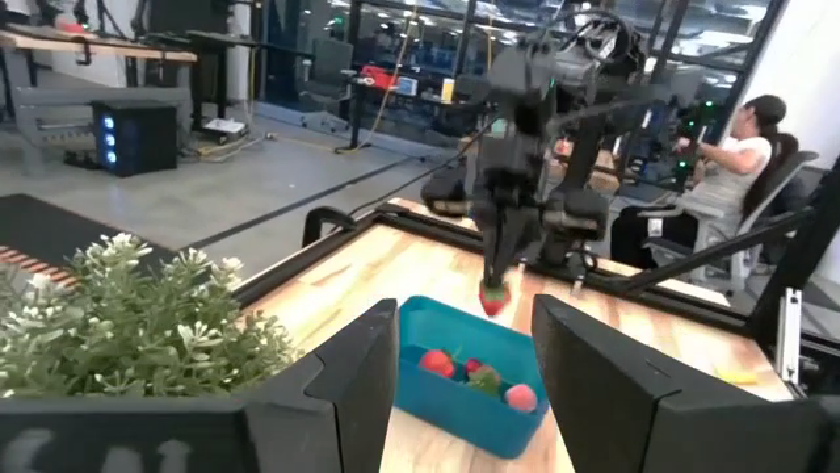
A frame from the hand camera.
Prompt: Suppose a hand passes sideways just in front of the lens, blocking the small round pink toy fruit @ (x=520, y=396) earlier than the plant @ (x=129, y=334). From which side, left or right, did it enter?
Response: right

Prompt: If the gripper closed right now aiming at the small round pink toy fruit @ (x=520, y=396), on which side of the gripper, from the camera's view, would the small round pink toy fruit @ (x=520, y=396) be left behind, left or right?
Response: right

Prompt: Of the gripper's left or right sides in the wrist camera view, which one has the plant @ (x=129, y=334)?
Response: left

